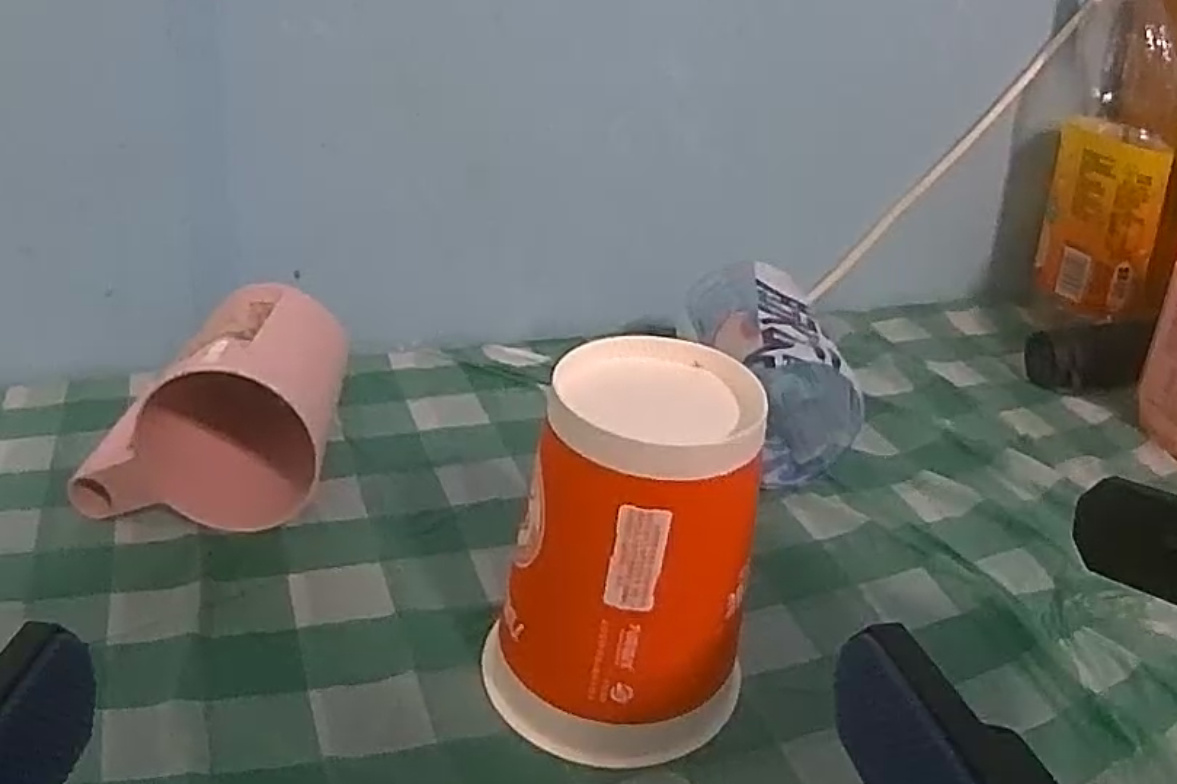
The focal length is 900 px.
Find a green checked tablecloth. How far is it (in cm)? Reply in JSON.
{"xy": [319, 783], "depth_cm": 24.3}
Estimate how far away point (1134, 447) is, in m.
0.398
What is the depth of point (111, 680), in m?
0.272
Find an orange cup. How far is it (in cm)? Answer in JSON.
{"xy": [635, 573], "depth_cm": 22.7}
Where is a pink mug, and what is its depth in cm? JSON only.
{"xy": [217, 435], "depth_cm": 36.6}
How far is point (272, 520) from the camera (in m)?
0.346
